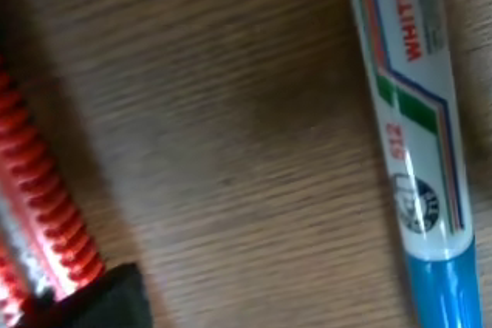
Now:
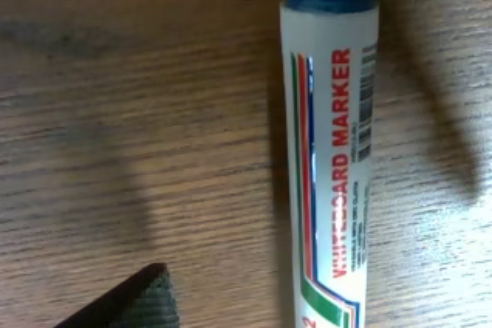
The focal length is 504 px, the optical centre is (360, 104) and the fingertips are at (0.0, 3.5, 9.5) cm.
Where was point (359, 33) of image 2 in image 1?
out of view
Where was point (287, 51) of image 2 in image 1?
out of view
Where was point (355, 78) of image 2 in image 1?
out of view
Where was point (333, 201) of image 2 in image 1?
out of view
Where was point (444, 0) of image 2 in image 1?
out of view
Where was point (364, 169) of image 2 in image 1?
out of view
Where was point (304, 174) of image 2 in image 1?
out of view
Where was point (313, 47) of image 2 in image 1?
out of view
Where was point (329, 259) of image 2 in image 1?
[399, 38]
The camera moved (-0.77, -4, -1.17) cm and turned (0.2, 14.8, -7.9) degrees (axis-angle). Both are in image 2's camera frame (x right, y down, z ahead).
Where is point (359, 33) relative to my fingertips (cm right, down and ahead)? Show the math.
Same point in image 1: out of view, so can't triangulate
Depth by eye ~ 7.8 cm
Right of the camera = (x - centre x) * depth / focal length = (359 - 360) * 7.8 / 504 = 0.0 cm
Down from the camera = (y - centre y) * depth / focal length = (33 - 104) * 7.8 / 504 = -1.1 cm
Offset = (right, down, depth) - fingertips = (0.0, -1.1, 7.8) - (0.0, 3.5, 9.5) = (0.0, -4.6, -1.7) cm
Between the fingers? no
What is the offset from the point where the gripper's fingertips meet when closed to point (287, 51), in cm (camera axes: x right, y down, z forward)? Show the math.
Same point in image 1: out of view, so can't triangulate
Depth by eye ~ 8.0 cm
Right of the camera = (x - centre x) * depth / focal length = (287 - 360) * 8.0 / 504 = -1.2 cm
Down from the camera = (y - centre y) * depth / focal length = (51 - 104) * 8.0 / 504 = -0.8 cm
Offset = (right, down, depth) - fingertips = (-1.2, -0.8, 8.0) - (0.0, 3.5, 9.5) = (-1.2, -4.3, -1.5) cm
Between the fingers? no
